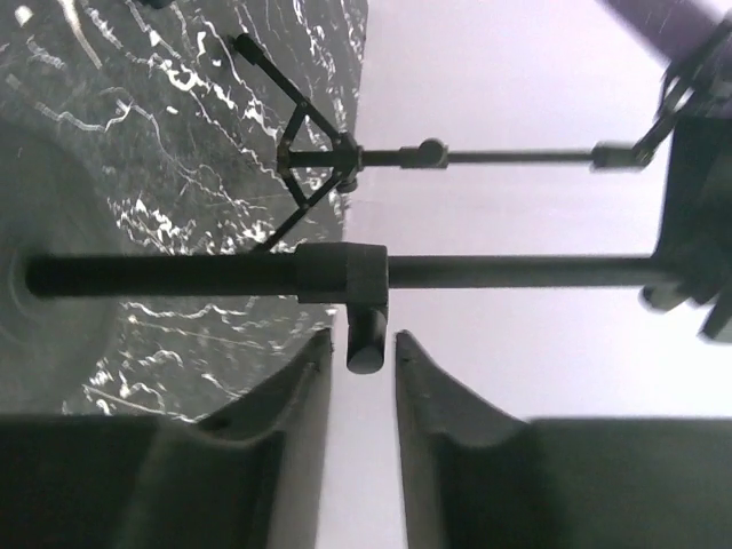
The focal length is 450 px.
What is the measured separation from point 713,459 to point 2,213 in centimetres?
22.5

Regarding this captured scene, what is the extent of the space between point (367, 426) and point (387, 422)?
0.028 metres

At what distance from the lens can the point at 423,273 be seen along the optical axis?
15.3 centimetres

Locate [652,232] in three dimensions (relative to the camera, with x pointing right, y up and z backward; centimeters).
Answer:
(39.5, 6.4, -61.3)

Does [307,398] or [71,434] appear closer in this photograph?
[71,434]

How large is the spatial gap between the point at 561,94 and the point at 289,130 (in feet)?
1.598

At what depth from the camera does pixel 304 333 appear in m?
0.531

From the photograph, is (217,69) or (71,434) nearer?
(71,434)

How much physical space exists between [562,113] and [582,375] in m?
0.385

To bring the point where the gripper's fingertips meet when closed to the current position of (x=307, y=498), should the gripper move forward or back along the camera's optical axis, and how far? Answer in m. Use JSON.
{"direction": "back", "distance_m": 0.063}

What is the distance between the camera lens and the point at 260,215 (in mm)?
401

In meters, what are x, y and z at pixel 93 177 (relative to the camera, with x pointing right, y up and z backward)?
(-0.135, 0.050, -0.219)

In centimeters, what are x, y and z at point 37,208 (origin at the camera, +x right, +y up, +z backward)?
(-14.2, 3.0, -19.1)

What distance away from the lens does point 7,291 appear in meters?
0.178

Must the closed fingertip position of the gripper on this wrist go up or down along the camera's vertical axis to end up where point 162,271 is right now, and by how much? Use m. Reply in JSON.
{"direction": "up", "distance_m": 0.022}

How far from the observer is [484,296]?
2.078 ft

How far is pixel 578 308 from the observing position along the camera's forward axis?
609 mm

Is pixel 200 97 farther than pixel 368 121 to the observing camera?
No

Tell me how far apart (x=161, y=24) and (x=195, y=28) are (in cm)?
3.5

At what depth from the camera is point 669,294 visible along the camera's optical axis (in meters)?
0.168

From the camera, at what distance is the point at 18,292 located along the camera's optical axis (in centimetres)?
18.2

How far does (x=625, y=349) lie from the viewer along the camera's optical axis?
588 millimetres

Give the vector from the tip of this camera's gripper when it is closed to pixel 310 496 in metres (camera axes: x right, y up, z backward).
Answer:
(-0.010, -0.025, 0.057)

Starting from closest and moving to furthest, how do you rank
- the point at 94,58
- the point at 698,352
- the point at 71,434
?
the point at 71,434 < the point at 94,58 < the point at 698,352

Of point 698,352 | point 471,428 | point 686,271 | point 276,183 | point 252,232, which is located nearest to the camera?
point 471,428

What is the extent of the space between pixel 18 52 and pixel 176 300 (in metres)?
0.153

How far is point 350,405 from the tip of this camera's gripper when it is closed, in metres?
0.506
